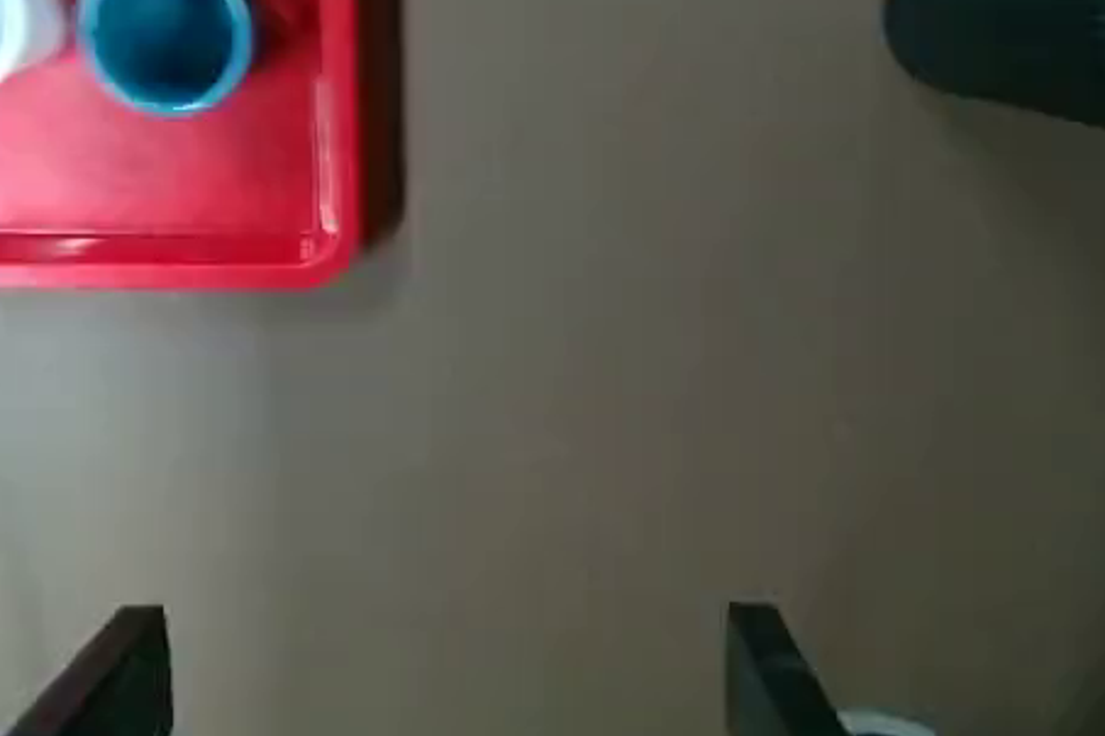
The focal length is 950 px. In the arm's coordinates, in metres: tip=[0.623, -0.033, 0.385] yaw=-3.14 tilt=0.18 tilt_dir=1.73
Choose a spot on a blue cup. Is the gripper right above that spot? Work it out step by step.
Blue cup: at (167, 32)
Where the gripper would land: (473, 180)
Gap right in the picture: about -0.156 m
Gap up in the picture: about 0.082 m
Picture right, in the arm's axes = (cos(yaw), sin(yaw)) = (cos(-3.14), sin(-3.14)) = (-1.000, -0.002)
Picture up, in the arm's axes = (-sin(yaw), cos(yaw)) = (0.002, -1.000)
Move = gap right * picture right + gap up * picture up = -0.156 * (-1.000, -0.002) + 0.082 * (0.002, -1.000) = (0.156, -0.082) m
New position = tip + move = (0.623, -0.033) + (0.156, -0.082) = (0.779, -0.115) m
Length of the move = sqrt(0.156^2 + (-0.082)^2) = 0.176 m
Lined up (within 0.02 m)? 0.176 >= 0.02, so no
